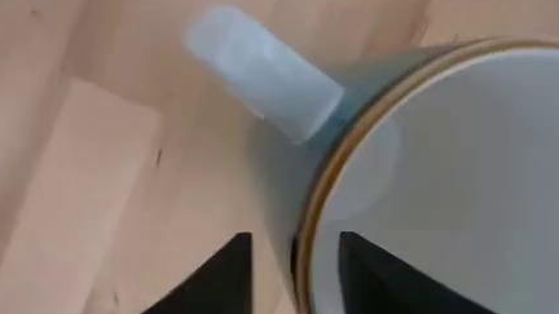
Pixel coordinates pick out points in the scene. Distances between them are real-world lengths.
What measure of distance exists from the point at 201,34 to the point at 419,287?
142 mm

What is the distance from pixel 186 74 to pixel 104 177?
0.193 ft

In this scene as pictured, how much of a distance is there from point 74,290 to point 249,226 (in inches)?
3.47

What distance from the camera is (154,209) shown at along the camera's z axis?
0.193 metres

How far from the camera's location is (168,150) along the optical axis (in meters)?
0.189

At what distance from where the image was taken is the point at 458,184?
16.7cm

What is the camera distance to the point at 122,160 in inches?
7.27

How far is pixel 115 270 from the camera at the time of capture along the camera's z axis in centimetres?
19.5

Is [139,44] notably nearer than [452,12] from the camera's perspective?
Yes

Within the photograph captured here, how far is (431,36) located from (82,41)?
15.8 cm

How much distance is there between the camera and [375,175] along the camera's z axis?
0.667 ft

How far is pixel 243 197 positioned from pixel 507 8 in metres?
0.159

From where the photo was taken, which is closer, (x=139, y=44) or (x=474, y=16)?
(x=139, y=44)

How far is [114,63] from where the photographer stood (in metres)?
0.175

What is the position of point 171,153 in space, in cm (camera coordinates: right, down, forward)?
(-4.9, -0.2, 18.9)

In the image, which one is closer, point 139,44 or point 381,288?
point 381,288

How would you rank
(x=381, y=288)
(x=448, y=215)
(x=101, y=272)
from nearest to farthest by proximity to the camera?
(x=381, y=288) < (x=448, y=215) < (x=101, y=272)

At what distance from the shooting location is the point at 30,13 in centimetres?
16.3

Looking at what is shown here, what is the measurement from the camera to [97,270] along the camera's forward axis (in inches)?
7.60

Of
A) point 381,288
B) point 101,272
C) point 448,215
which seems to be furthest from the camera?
point 101,272

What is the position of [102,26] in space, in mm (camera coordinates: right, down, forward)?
(-72, -53, 171)

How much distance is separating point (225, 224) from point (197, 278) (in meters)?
0.128

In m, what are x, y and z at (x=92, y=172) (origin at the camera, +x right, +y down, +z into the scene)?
(-0.083, 0.007, 0.182)
